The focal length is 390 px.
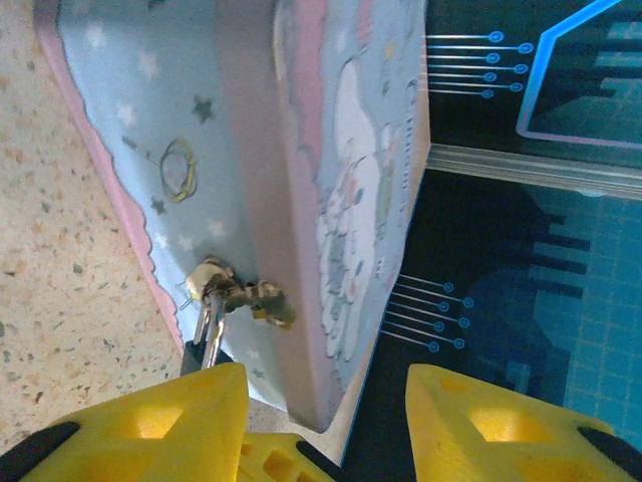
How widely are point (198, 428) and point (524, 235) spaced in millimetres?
749

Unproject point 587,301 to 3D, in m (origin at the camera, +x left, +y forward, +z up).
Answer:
(-0.440, 0.638, -0.101)

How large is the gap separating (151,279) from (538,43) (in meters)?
0.563

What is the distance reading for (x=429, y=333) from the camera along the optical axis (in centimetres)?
69.0

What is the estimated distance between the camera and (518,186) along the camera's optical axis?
0.735 m

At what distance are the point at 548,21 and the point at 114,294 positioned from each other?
56.2 centimetres

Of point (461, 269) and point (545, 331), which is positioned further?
point (461, 269)

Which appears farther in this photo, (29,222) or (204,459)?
(29,222)

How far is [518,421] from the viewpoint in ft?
0.225

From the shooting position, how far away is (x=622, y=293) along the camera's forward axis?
0.627 metres

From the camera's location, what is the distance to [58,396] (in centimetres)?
13.0

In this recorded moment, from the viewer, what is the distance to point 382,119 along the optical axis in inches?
5.85

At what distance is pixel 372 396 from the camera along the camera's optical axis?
67.8cm

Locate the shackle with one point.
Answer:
(211, 326)

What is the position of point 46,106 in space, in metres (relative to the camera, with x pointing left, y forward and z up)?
(0.077, 0.108, 0.037)

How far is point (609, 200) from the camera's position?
678 millimetres

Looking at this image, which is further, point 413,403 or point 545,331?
point 545,331

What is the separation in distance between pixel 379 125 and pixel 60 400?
0.486ft
